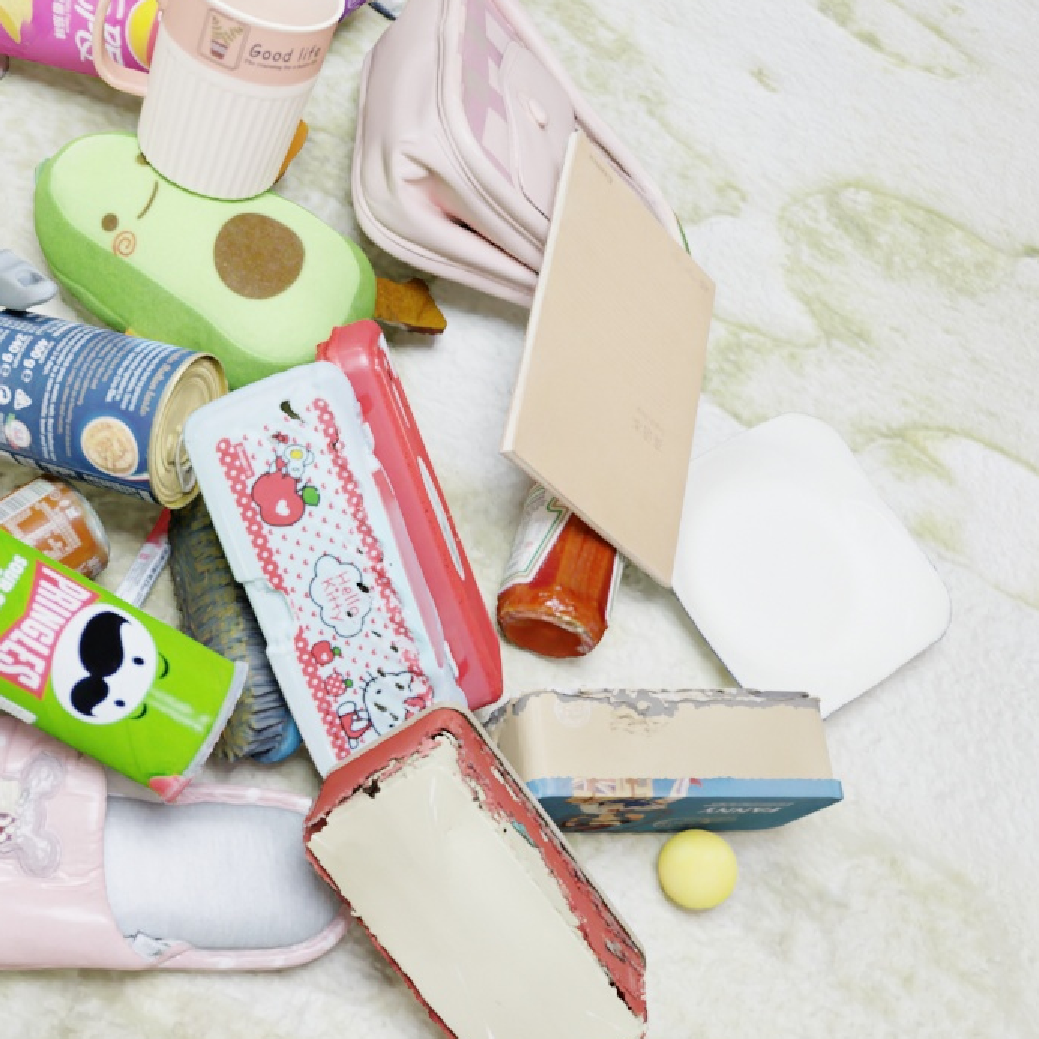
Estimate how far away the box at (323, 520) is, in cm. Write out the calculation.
Edge pixels: (339, 326), (490, 705)
Actual size parallel to the image plane ~ 19.8 cm
Apparent size = sqrt((490 - 339)**2 + (705 - 326)**2) = 408 px
Focal length ~ 1380 px
Depth = focal length * actual size / apparent size = 1380 * 19.8 / 408 = 67.0 cm
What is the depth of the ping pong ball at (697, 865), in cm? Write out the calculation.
Edge pixels: (697, 829), (697, 911)
Actual size parallel to the image plane ~ 4.3 cm
Apparent size = 911 - 829 = 82 px
Depth = focal length * actual size / apparent size = 1380 * 4.3 / 82 = 72.4 cm
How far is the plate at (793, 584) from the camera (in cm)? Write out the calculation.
Edge pixels: (710, 449), (881, 683)
Actual size parallel to the image plane ~ 16.9 cm
Apparent size = sqrt((881 - 710)**2 + (683 - 449)**2) = 290 px
Depth = focal length * actual size / apparent size = 1380 * 16.9 / 290 = 80.4 cm
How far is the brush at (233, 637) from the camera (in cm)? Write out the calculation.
Edge pixels: (173, 511), (267, 764)
Actual size parallel to the image plane ~ 13.7 cm
Apparent size = sqrt((267 - 173)**2 + (764 - 511)**2) = 270 px
Depth = focal length * actual size / apparent size = 1380 * 13.7 / 270 = 70.0 cm
